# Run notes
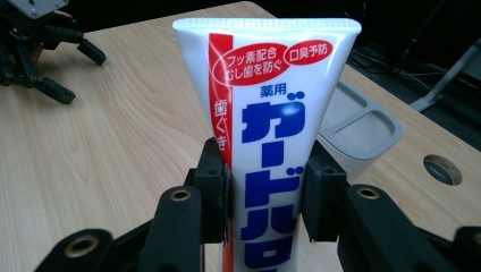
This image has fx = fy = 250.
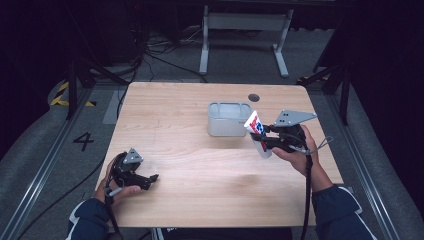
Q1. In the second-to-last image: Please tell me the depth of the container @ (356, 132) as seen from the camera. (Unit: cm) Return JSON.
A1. {"estimate_cm": 22.9}

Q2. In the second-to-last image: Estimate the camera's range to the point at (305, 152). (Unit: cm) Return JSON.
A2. {"estimate_cm": 8.0}

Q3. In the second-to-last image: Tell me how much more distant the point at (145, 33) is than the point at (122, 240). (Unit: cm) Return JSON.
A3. {"estimate_cm": 41.7}

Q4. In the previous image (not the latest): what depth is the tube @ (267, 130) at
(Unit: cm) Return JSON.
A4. {"estimate_cm": 7.5}

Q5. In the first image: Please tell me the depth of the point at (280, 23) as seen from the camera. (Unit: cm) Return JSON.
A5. {"estimate_cm": 7.0}

